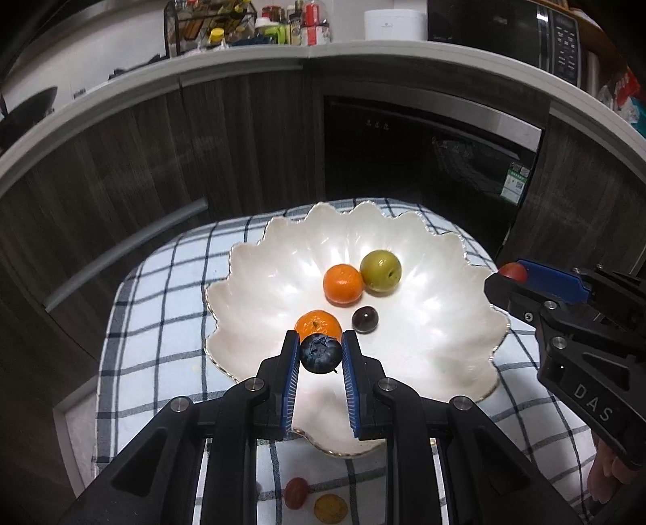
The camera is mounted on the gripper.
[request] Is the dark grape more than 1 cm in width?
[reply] yes
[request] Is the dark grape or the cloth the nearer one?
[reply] the dark grape
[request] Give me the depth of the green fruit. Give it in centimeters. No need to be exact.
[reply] about 26 cm
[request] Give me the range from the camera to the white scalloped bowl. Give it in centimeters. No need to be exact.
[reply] about 22 cm
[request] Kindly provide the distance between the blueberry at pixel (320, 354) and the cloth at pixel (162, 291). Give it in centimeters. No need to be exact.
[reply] about 29 cm
